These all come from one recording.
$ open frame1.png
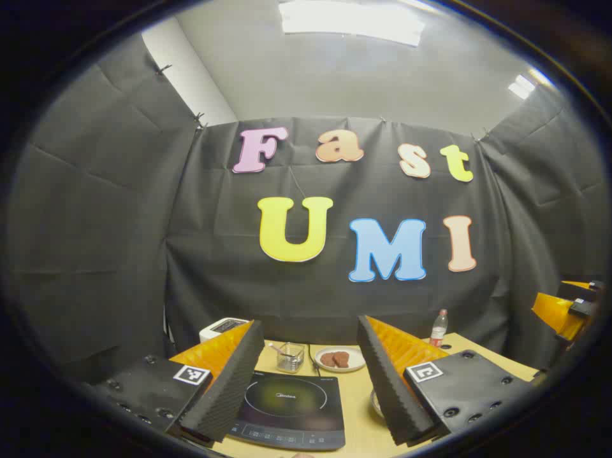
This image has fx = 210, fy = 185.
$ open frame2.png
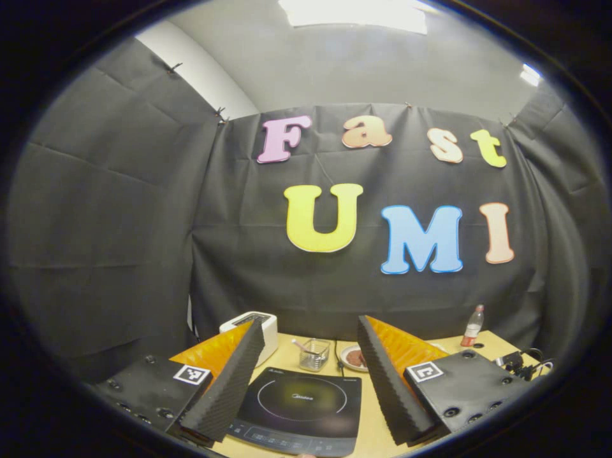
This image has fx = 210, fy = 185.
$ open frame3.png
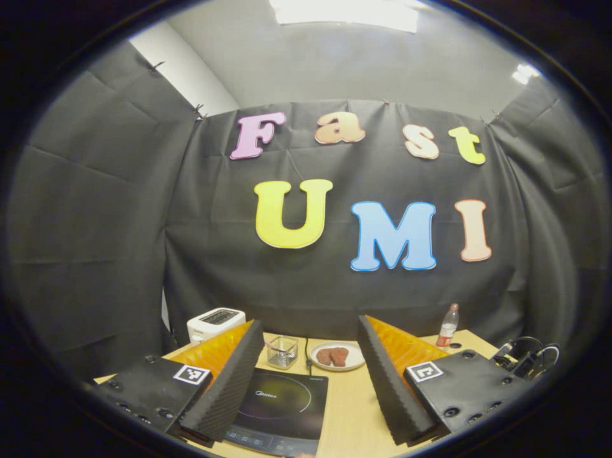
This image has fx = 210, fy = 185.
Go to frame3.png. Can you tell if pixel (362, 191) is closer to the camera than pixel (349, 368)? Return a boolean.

false

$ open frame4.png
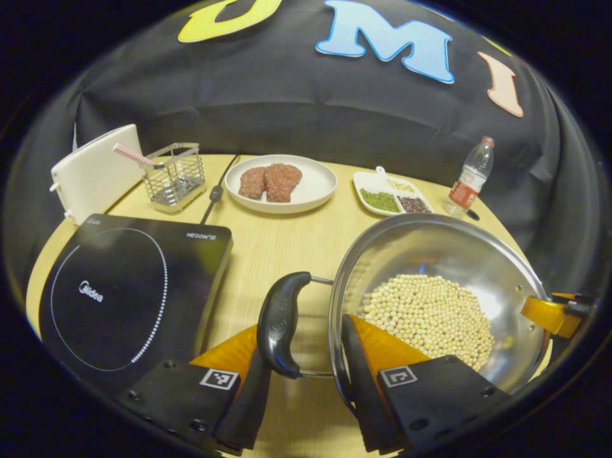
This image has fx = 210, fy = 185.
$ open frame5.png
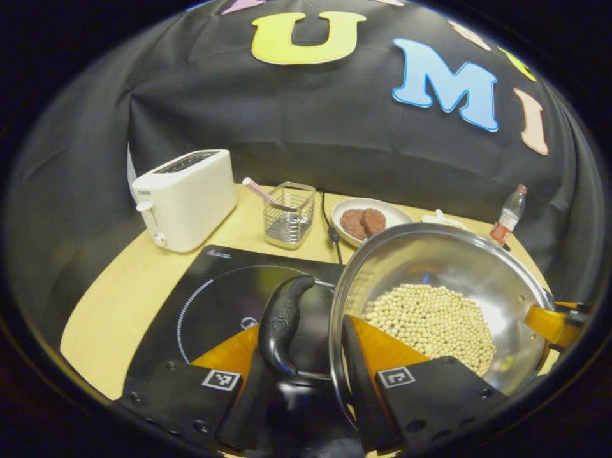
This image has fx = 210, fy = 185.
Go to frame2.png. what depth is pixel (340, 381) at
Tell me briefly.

The depth is 15.5 inches.

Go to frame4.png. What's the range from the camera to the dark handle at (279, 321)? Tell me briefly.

I'd say 4.0 inches.

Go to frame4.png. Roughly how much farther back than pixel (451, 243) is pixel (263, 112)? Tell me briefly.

Depth difference is 8.3 inches.

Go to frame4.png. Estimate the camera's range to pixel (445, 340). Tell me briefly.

The depth is 5.7 inches.

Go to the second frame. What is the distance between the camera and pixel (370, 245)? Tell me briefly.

Maybe 32.0 inches.

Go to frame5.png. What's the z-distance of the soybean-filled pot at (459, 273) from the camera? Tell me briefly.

I'd estimate 8.3 inches.

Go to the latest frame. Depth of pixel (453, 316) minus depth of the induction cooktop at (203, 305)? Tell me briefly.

Estimated -1.7 inches.

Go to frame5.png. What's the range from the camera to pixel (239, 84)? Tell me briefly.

It's roughly 16.6 inches from the lens.

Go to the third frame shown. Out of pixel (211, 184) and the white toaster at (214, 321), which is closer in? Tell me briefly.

The nearer one is the white toaster at (214, 321).

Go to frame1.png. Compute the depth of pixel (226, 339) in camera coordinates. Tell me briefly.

Around 4.4 inches.

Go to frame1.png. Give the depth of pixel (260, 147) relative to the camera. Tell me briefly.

Somewhere near 41.6 inches.

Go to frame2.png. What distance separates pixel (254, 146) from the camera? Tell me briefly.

I'd say 41.8 inches.

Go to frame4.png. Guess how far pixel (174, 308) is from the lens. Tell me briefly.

That's 5.2 inches.

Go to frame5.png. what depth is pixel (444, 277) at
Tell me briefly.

Roughly 8.5 inches.

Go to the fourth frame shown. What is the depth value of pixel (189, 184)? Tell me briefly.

Pixel (189, 184) sits about 12.8 inches away.

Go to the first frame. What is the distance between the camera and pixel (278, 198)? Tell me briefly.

Approximately 37.9 inches.

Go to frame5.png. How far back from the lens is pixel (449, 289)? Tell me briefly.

It's roughly 8.3 inches from the lens.

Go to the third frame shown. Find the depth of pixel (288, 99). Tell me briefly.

I'd say 82.8 inches.

